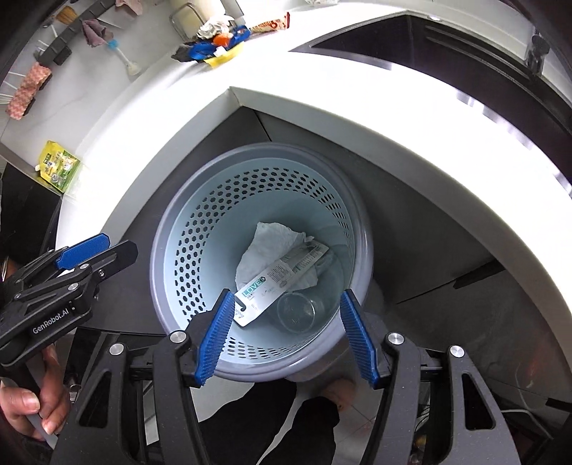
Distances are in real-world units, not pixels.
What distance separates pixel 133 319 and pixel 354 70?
0.54 m

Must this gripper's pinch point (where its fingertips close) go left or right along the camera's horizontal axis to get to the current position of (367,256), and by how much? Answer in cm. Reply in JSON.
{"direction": "right", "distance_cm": 6.5}

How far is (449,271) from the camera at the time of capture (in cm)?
21.4

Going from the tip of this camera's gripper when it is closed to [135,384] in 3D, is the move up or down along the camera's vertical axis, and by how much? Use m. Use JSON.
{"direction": "down", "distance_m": 0.017}

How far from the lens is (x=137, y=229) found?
25.6cm

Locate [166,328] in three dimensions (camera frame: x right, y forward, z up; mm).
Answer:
(-137, 209, -96)

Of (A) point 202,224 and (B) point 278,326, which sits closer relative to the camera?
(A) point 202,224

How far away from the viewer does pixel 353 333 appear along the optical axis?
9.3 cm

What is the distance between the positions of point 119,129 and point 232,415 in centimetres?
72.9

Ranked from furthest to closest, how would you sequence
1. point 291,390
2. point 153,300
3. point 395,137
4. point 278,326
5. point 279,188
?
point 291,390, point 278,326, point 279,188, point 153,300, point 395,137

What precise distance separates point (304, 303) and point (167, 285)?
0.762ft

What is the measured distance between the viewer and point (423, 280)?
0.29 meters

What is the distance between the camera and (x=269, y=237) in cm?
39.3

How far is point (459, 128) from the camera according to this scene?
0.11 metres

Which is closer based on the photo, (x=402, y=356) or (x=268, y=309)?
(x=402, y=356)

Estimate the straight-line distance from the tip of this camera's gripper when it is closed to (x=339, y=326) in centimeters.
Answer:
6.0

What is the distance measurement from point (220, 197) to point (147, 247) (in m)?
0.14

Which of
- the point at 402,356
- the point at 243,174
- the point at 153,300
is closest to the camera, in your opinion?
the point at 402,356

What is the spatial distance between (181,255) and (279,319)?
0.625ft

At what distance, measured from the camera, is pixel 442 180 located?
0.362 feet

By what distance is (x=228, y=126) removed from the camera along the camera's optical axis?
0.859 ft

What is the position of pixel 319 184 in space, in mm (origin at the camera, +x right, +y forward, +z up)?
(37, 246, 69)

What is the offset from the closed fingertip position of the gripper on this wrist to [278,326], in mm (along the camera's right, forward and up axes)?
(-16, 220, -101)

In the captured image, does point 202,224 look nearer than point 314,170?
No

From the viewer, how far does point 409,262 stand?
0.28 m

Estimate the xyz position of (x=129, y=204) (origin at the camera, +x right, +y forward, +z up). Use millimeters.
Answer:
(-200, 223, 51)

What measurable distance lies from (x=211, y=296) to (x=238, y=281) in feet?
0.24
